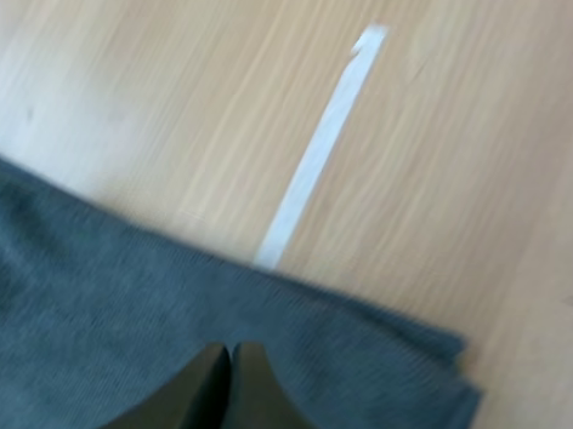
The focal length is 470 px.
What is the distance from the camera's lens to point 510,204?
0.651ft

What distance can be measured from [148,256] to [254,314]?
0.07m

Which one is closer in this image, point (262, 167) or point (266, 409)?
point (266, 409)

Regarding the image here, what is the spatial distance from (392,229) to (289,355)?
0.239 ft

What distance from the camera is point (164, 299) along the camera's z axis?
235 mm

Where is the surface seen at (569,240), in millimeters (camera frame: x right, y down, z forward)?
(114, 11, 187)

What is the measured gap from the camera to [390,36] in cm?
23.7

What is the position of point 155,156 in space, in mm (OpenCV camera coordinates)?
(-73, -32, 265)

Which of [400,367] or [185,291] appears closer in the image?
[400,367]

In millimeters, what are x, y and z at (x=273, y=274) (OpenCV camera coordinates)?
(-6, 29, 223)

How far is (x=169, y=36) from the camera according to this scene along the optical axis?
11.23 inches

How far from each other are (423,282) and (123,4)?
9.99 inches

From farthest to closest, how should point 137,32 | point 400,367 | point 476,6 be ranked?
point 137,32, point 476,6, point 400,367

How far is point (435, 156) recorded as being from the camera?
8.43 inches

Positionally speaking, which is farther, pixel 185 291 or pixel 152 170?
pixel 152 170

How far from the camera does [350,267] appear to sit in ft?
0.70

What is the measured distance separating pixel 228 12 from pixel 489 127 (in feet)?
0.52

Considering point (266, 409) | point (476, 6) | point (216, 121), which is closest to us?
point (266, 409)

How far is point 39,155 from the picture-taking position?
295mm

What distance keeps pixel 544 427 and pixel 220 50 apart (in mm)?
240

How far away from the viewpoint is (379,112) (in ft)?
0.75

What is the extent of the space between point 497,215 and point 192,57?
0.611 ft

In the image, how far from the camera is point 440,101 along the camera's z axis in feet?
0.72
